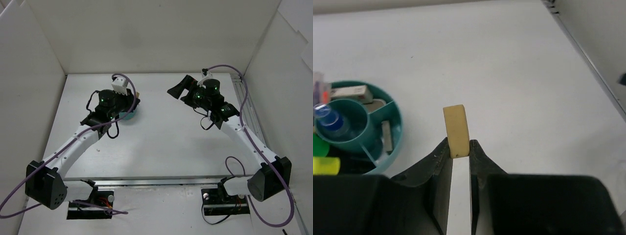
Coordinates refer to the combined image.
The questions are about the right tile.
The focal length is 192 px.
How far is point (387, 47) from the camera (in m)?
0.44
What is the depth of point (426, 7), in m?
0.52
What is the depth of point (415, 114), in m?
0.40
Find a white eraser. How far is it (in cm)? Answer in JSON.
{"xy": [349, 91], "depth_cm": 28.9}
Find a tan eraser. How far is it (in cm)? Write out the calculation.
Position in the image: (455, 129)
Endpoints: (453, 106), (461, 157)
Span in pixels = sqrt((461 - 453)**2 + (157 - 106)**2) = 52 px
True span ~ 3.4 cm
Distance from the camera = focal length * true span / span in pixels = 192 * 3.4 / 52 = 12.6 cm
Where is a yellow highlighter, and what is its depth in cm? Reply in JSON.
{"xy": [325, 165], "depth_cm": 22.9}
